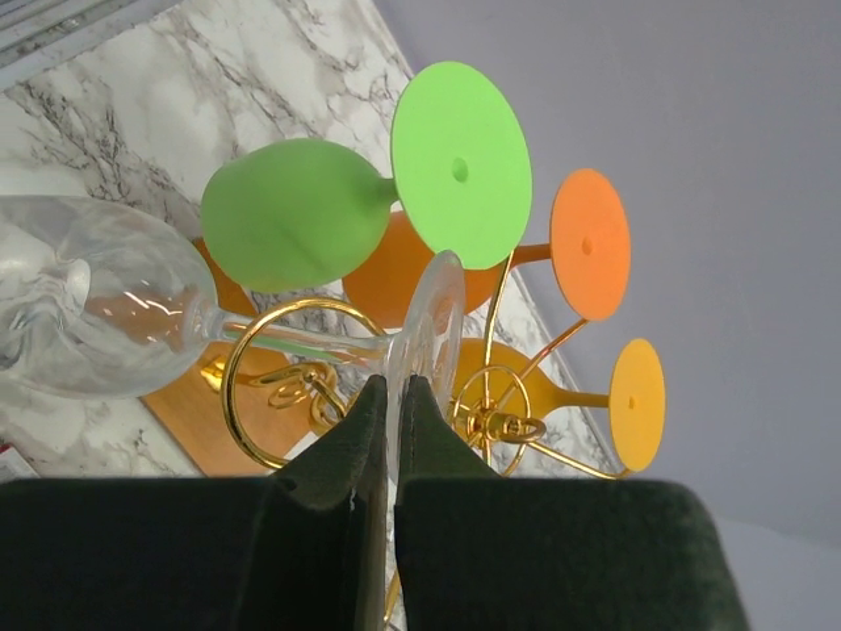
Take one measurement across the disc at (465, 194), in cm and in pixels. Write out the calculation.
Actual span: about 7.4 cm
Edge pixels: (444, 62), (478, 268)
Span in the image = sqrt((478 - 444)^2 + (268 - 62)^2) = 209 px
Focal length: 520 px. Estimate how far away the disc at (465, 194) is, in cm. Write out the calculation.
Depth = focal length * actual span / span in the image = 520 * 7.4 / 209 = 18.4 cm
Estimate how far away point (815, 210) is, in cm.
49.0
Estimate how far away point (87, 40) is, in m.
0.40
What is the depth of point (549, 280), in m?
0.78
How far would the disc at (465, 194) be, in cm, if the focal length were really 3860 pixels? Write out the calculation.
Depth = focal length * actual span / span in the image = 3860 * 7.4 / 209 = 136.7 cm
